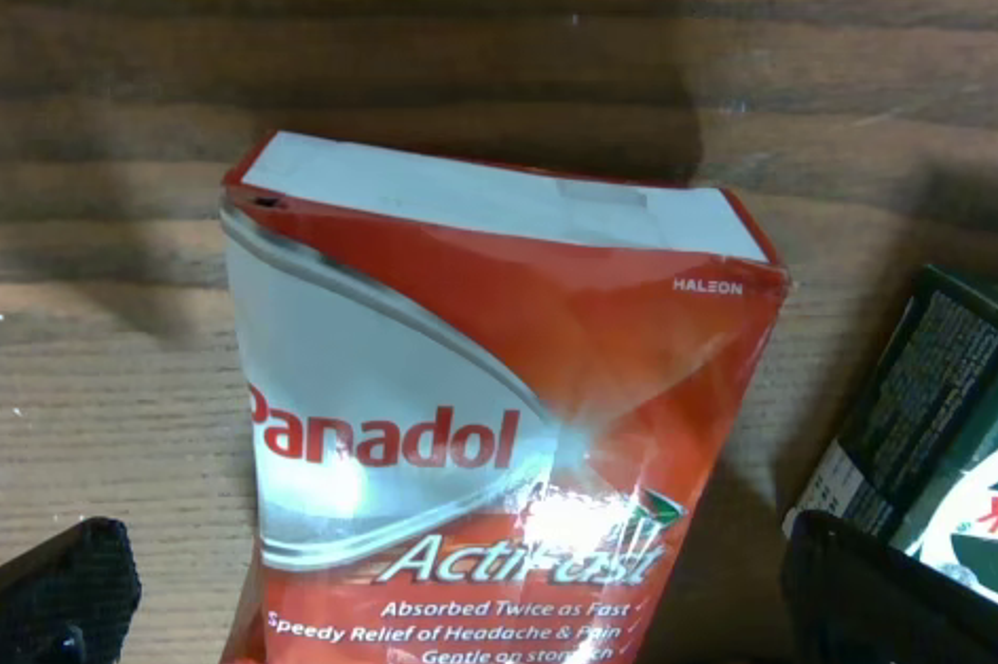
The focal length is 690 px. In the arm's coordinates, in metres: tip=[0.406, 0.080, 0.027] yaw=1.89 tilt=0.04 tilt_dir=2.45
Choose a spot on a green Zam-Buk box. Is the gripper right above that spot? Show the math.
Green Zam-Buk box: pixel (967, 468)
Where the gripper would land: (436, 550)
Error right in the picture ~ 0.084 m
Error up in the picture ~ 0.003 m
Picture right, in the arm's axes = (cos(yaw), sin(yaw)) = (cos(1.89), sin(1.89)) = (-0.314, 0.949)
Picture up, in the arm's axes = (-sin(yaw), cos(yaw)) = (-0.949, -0.314)
Move = error right * picture right + error up * picture up = 0.084 * (-0.314, 0.949) + 0.003 * (-0.949, -0.314) = (-0.029, 0.079) m
Target = tip + move = (0.406, 0.080) + (-0.029, 0.079) = (0.377, 0.159) m
Length of the move = sqrt((-0.029)**2 + 0.079**2) = 0.084 m
Lined up (within 0.02 m)? 0.084 >= 0.02, so no
